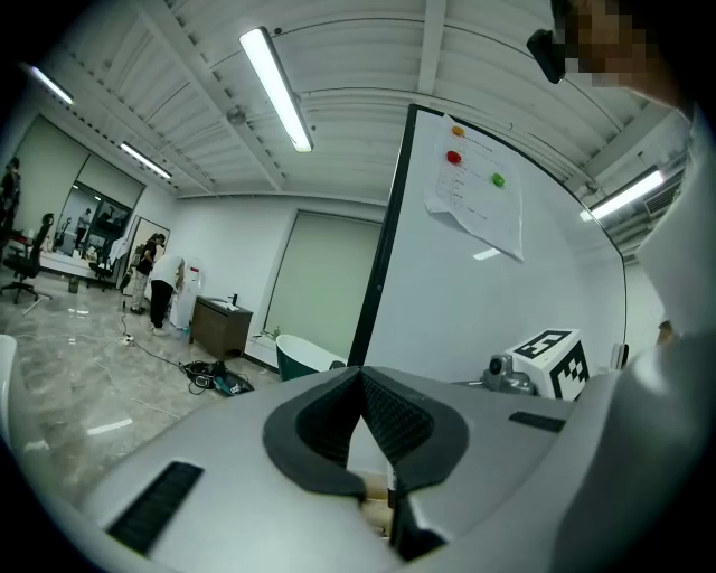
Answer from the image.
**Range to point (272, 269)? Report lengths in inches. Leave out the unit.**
97.6

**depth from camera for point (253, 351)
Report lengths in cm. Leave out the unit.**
226.1

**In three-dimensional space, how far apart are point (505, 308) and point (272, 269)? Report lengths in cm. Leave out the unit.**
277.7

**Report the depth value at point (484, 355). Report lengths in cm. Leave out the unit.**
20.9

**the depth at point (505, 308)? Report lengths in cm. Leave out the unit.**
21.8

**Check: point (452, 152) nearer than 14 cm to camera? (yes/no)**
No

